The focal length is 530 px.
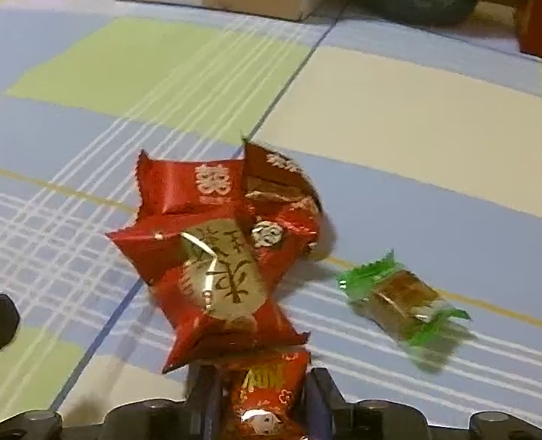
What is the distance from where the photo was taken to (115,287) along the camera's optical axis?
8.17 inches

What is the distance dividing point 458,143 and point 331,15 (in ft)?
0.681

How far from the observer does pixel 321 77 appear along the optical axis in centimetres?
35.1

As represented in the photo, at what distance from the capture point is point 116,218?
23.9 centimetres

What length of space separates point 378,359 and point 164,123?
18.6cm

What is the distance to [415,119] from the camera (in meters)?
0.312

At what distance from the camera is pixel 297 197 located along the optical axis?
212 mm

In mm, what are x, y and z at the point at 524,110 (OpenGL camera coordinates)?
(167, 74, -328)

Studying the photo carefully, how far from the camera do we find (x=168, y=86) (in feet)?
1.102

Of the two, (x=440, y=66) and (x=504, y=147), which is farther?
(x=440, y=66)

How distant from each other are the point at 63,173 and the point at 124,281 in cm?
8.7

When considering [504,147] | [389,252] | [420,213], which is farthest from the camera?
[504,147]

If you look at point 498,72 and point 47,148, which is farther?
point 498,72

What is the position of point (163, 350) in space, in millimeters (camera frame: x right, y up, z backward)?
(-38, -45, -184)

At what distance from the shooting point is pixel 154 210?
203 millimetres

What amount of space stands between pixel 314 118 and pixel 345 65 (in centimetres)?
7.9

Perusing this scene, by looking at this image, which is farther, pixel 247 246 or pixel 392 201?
pixel 392 201

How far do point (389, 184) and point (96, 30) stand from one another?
0.285m

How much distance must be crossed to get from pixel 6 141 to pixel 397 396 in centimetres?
24.7

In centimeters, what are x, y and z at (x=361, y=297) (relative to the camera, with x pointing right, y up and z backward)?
(3.2, -2.8, -19.2)

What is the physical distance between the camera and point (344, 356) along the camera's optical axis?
0.183m

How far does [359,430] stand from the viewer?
93 mm

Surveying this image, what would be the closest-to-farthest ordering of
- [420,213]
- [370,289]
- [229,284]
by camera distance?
[229,284]
[370,289]
[420,213]
